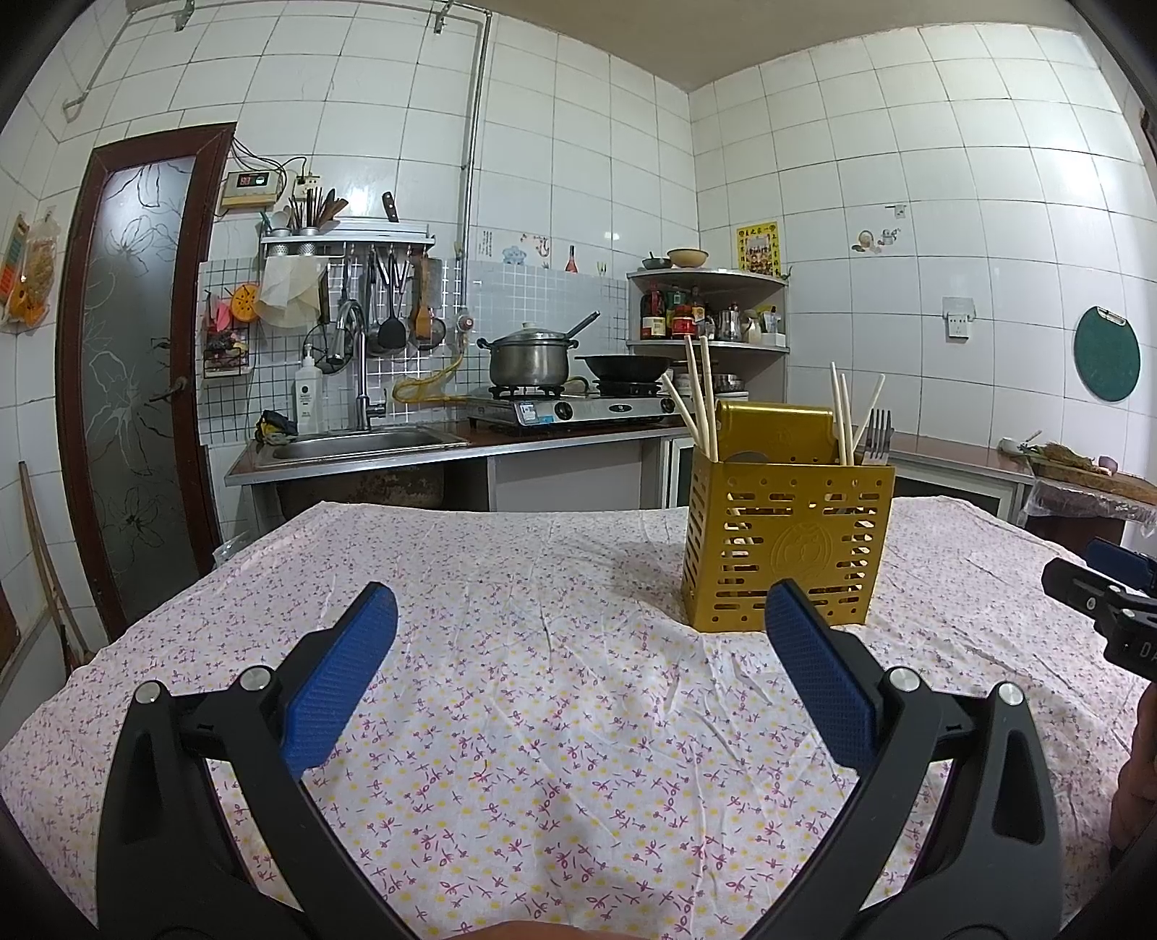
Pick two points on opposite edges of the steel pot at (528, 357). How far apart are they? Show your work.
Actual size ≈ 18.3 cm
Edges: (538, 326), (548, 385)
Apparent size = √((548 - 538)² + (385 - 326)²) = 60 px
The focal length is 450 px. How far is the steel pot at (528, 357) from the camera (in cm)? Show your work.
Distance from the camera = focal length × actual size / apparent size = 450 × 18.3 / 60 = 137.2 cm
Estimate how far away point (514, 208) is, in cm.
158.4
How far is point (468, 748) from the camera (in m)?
0.192
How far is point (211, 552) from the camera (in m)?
1.122
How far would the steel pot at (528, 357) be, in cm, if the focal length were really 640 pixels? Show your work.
Distance from the camera = focal length × actual size / apparent size = 640 × 18.3 / 60 = 195.2 cm
